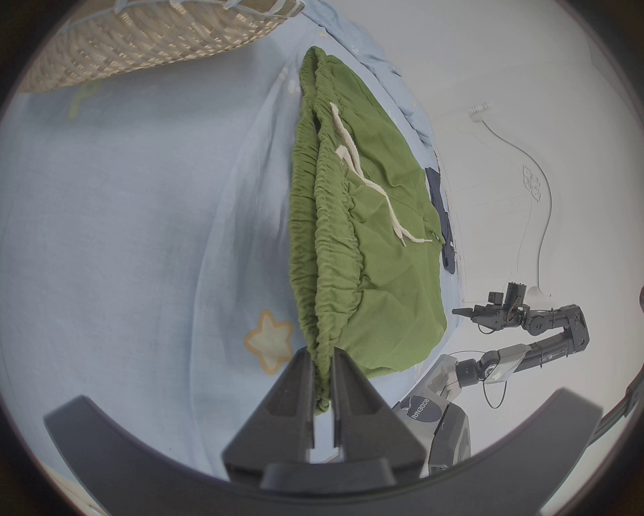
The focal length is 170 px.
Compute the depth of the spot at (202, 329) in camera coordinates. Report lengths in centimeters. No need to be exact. Around 8 centimeters.
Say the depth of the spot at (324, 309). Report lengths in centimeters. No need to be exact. Somewhere near 9 centimeters.
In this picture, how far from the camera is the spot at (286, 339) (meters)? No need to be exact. The spot at (286, 339) sits about 0.11 meters away.
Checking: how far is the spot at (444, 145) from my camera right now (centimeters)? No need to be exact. The spot at (444, 145) sits about 94 centimeters away.
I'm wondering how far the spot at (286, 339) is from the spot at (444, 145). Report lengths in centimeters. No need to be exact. They're about 149 centimeters apart.
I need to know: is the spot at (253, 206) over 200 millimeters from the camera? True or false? False.
